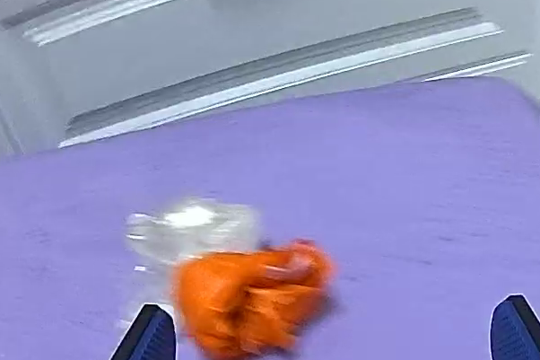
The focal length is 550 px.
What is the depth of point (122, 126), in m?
0.719
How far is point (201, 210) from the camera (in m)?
0.240
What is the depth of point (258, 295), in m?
0.199
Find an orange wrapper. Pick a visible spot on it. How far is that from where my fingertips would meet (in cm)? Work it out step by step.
Where the fingertips would meet: at (337, 327), depth ~ 12.9 cm
Orange wrapper: at (241, 305), depth ~ 19.9 cm
Forward = object depth - fingertip depth = 19.9 - 12.9 = 7.0 cm
Right of the fingertips ~ -3.5 cm
Down from the fingertips ~ 1.2 cm
Distance = sqrt(forward**2 + right**2 + down**2) = sqrt(7.0**2 + (-3.5)**2 + 1.2**2) = 7.9 cm
